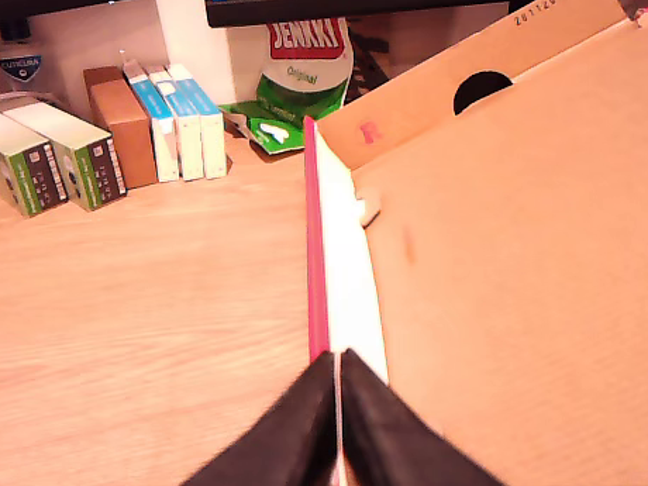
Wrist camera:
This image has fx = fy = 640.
- Point column 368, row 88 is how far from the camera? I need it in meters.
- about 0.623 m
- What is the depth separation between point column 328, row 466 and point column 405, row 19, the farther of the two? I need it in meters.
- about 0.499 m
- Is point column 390, row 61 more remote from the camera than point column 224, row 316? (Y/N)
- Y
- point column 324, row 44 vs point column 386, row 3, which is further away
- point column 324, row 44
- How far from point column 386, row 3 is point column 405, row 19? I need it in meters.
- about 0.146 m
- What's the 3D distance point column 324, row 44 to point column 390, row 61? I need it in meters.
- about 0.103 m
